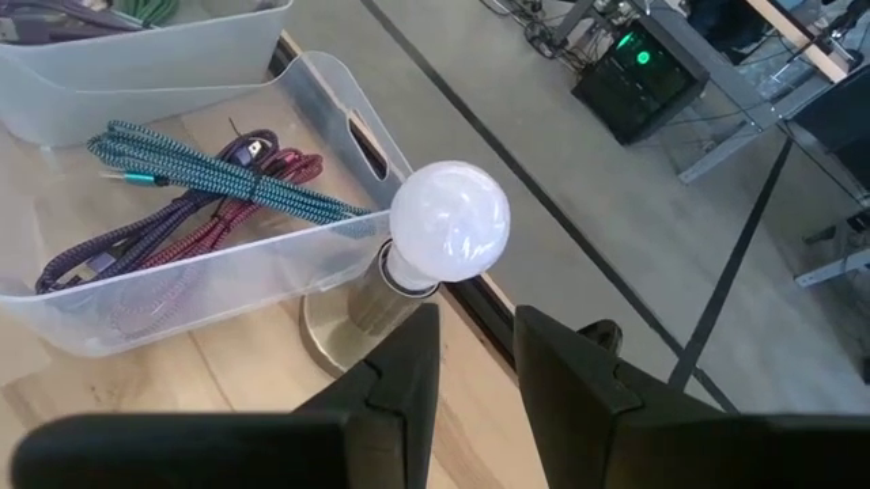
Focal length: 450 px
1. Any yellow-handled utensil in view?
no
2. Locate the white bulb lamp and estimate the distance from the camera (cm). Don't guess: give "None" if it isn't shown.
column 449, row 224, 20 cm
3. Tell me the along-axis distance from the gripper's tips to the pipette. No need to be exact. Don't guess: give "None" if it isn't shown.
None
